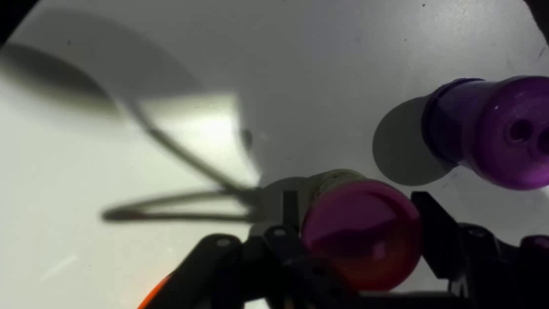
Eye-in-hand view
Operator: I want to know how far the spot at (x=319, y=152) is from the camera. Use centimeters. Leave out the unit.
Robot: 19.7
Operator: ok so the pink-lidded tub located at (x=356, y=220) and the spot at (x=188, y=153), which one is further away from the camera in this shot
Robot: spot at (x=188, y=153)
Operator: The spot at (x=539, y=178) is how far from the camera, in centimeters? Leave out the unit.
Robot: 14.0
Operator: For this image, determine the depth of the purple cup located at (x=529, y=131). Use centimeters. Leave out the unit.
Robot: 13.6
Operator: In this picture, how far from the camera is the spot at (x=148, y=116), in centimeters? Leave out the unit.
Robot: 19.4
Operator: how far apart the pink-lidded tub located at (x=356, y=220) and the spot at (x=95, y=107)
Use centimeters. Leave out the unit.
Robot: 14.4
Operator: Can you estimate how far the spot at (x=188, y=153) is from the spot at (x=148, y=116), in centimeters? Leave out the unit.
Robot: 2.8
